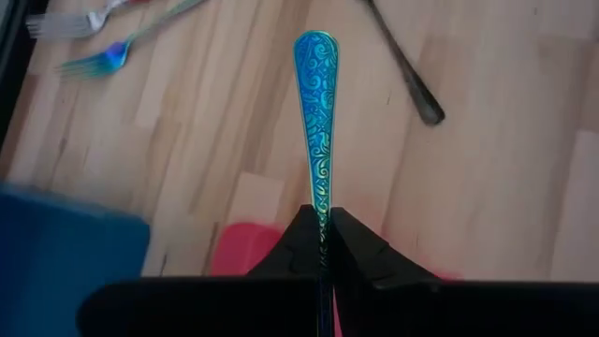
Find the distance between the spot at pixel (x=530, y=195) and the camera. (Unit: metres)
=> roughly 0.254 m
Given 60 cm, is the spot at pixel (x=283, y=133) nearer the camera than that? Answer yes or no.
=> yes
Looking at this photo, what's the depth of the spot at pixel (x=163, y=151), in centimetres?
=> roughly 28.9 cm
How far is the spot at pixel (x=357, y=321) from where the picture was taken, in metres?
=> roughly 0.071 m
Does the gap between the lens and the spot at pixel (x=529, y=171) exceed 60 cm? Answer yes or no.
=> no
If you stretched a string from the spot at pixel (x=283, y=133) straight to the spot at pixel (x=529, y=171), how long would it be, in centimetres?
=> roughly 21.5 cm
